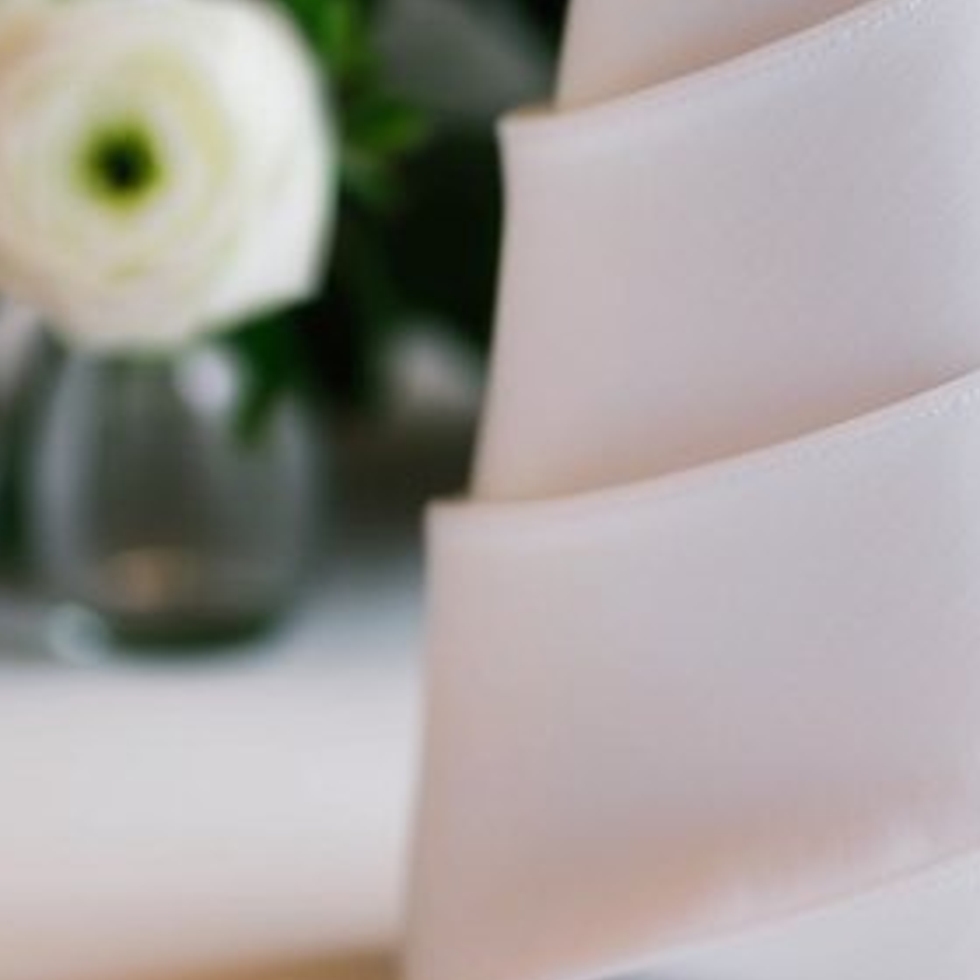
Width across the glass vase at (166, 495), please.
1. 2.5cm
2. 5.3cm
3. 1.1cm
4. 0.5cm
2
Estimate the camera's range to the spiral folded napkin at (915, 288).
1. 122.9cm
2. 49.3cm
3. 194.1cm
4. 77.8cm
4
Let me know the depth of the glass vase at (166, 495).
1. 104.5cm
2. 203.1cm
1
